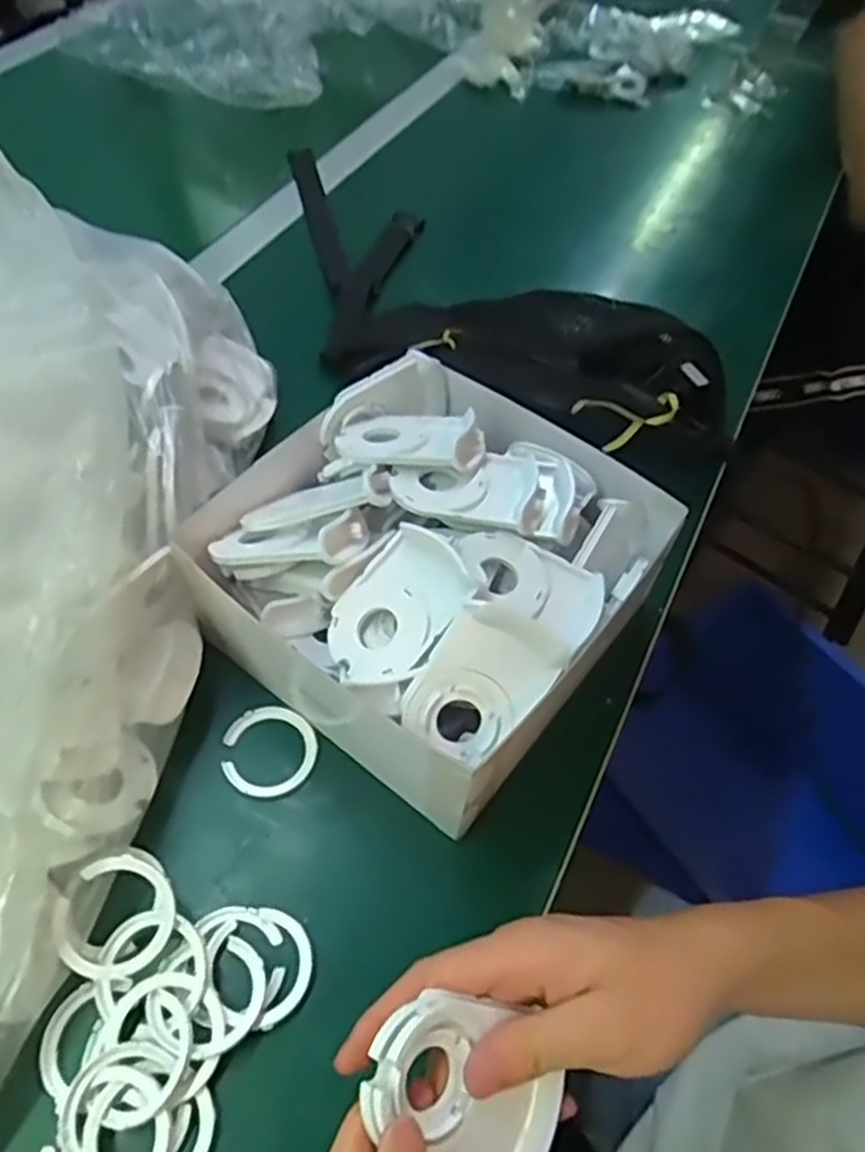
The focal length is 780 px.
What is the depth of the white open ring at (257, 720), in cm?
42.8
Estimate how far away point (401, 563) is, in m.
0.39
